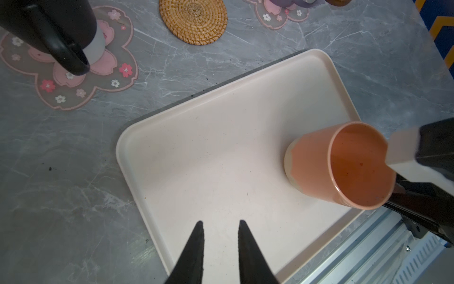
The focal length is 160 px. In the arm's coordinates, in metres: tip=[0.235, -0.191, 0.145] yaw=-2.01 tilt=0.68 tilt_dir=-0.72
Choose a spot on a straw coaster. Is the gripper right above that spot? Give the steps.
Straw coaster: at (194, 20)
Spot straight below the gripper: (198, 196)
Gap right in the picture ≈ -0.014 m
Gap up in the picture ≈ 0.252 m
Picture right, in the arm's axes = (cos(yaw), sin(yaw)) = (cos(-2.01), sin(-2.01)) = (-0.425, -0.905)
Picture up, in the arm's axes = (-sin(yaw), cos(yaw)) = (0.905, -0.425)
Move = gap right × picture right + gap up × picture up = -0.014 × (-0.425, -0.905) + 0.252 × (0.905, -0.425) = (0.234, -0.094) m
Goal = tip + move = (0.235, -0.191) + (0.234, -0.094) = (0.469, -0.285) m
Length of the move = √(0.234² + (-0.094)²) = 0.252 m
Lined up (within 0.02 m)? 0.252 ≥ 0.02, so no
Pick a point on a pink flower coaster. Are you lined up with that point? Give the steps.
Pink flower coaster: at (65, 91)
Spot straight below the gripper: (198, 196)
Gap right in the picture ≈ -0.172 m
Gap up in the picture ≈ 0.126 m
Picture right, in the arm's axes = (cos(yaw), sin(yaw)) = (cos(-2.01), sin(-2.01)) = (-0.425, -0.905)
Picture up, in the arm's axes = (-sin(yaw), cos(yaw)) = (0.905, -0.425)
Move = gap right × picture right + gap up × picture up = -0.172 × (-0.425, -0.905) + 0.126 × (0.905, -0.425) = (0.187, 0.102) m
Goal = tip + move = (0.235, -0.191) + (0.187, 0.102) = (0.422, -0.089) m
Length of the move = √(0.187² + 0.102²) = 0.213 m
Lined up (within 0.02 m)? 0.213 ≥ 0.02, so no
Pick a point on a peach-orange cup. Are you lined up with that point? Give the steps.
Peach-orange cup: at (349, 184)
Spot straight below the gripper: (198, 196)
Gap right in the picture ≈ 0.203 m
Gap up in the picture ≈ 0.016 m
Picture right, in the arm's axes = (cos(yaw), sin(yaw)) = (cos(-2.01), sin(-2.01)) = (-0.425, -0.905)
Picture up, in the arm's axes = (-sin(yaw), cos(yaw)) = (0.905, -0.425)
Move = gap right × picture right + gap up × picture up = 0.203 × (-0.425, -0.905) + 0.016 × (0.905, -0.425) = (-0.072, -0.191) m
Goal = tip + move = (0.235, -0.191) + (-0.072, -0.191) = (0.163, -0.382) m
Length of the move = √((-0.072)² + (-0.191)²) = 0.204 m
Lined up (within 0.02 m)? 0.204 ≥ 0.02, so no
